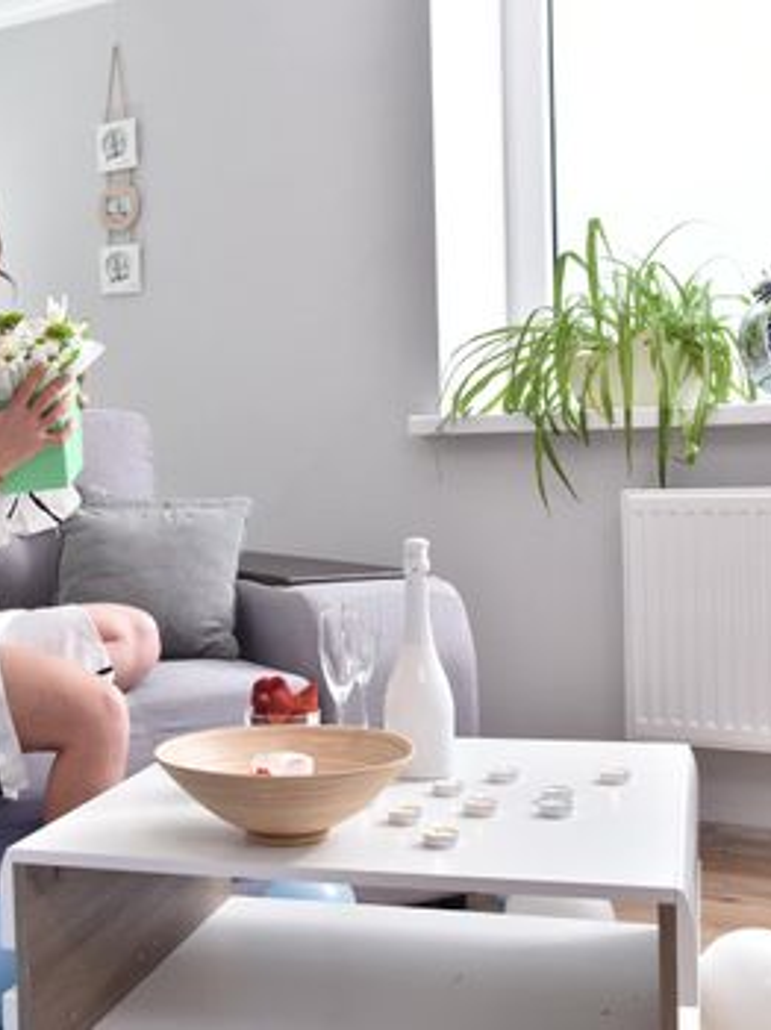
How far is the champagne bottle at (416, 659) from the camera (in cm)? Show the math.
Edge pixels: (419, 536), (419, 779)
True span ≈ 28.1 cm
Span in pixels = 779 - 536 = 243 px
Focal length ≈ 1440 px
Distance = focal length × true span / span in pixels = 1440 × 28.1 / 243 = 166.5 cm
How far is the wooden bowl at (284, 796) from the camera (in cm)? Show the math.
Edge pixels: (155, 761), (411, 761)
True span ≈ 24.8 cm
Span in pixels = 411 - 155 = 256 px
Distance = focal length × true span / span in pixels = 1440 × 24.8 / 256 = 139.5 cm
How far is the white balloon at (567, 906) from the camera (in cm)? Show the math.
Edge pixels: (504, 904), (615, 910)
True span ≈ 15.0 cm
Span in pixels = √((615 - 504)² + (910 - 904)²) = 111 px
Distance = focal length × true span / span in pixels = 1440 × 15.0 / 111 = 194.6 cm
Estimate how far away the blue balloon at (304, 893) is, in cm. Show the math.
Edge pixels: (265, 888), (356, 894)
True span ≈ 13.0 cm
Span in pixels = √((356 - 265)² + (894 - 888)²) = 91 px
Distance = focal length × true span / span in pixels = 1440 × 13.0 / 91 = 205.7 cm
